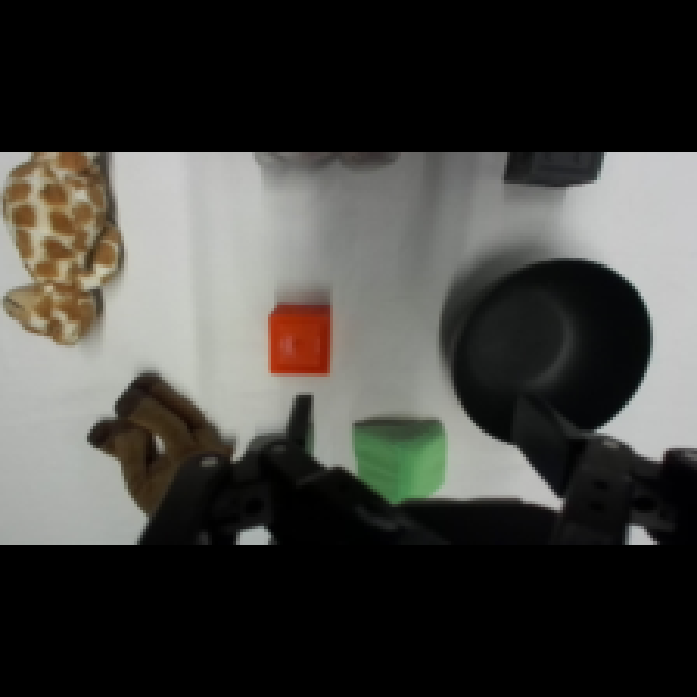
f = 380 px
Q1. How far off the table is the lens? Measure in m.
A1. 0.378

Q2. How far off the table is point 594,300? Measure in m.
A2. 0.032

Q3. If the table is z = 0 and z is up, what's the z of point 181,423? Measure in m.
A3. 0.031

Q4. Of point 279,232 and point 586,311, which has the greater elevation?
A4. point 586,311

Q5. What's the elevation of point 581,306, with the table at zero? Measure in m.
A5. 0.020

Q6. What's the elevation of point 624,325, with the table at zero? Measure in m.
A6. 0.049

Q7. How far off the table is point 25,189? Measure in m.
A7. 0.051

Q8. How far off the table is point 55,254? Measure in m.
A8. 0.043

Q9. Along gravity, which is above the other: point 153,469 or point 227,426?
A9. point 153,469

